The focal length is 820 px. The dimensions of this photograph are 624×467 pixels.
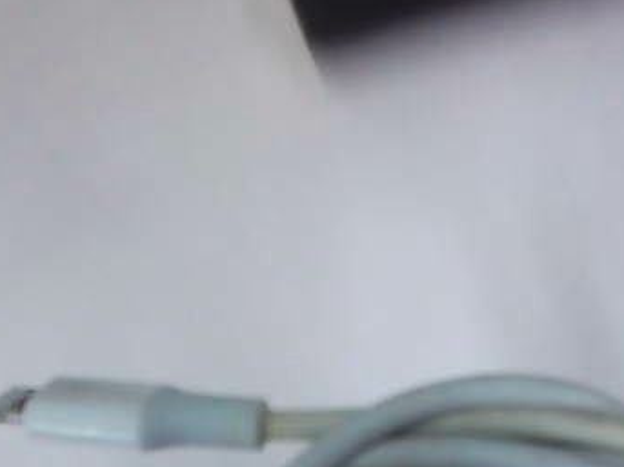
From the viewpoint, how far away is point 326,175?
0.168m

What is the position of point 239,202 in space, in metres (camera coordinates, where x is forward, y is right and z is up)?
(0.171, -0.015, 0.006)

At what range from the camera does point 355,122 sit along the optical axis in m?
0.167

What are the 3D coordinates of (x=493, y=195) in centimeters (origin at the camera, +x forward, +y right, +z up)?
(16.0, 3.5, 0.7)

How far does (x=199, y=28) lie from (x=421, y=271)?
0.069 metres

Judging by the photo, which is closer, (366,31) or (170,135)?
(366,31)

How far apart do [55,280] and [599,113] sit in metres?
0.115

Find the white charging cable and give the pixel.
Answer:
[483, 455]

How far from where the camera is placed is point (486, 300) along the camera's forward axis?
15.8 cm

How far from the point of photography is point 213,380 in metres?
0.168

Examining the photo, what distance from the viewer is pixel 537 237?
0.517 ft

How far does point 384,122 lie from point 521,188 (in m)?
0.030

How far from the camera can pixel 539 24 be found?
0.162 m

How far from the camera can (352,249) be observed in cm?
16.5

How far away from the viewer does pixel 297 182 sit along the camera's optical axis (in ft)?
0.554

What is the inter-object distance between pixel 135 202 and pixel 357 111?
5.0cm
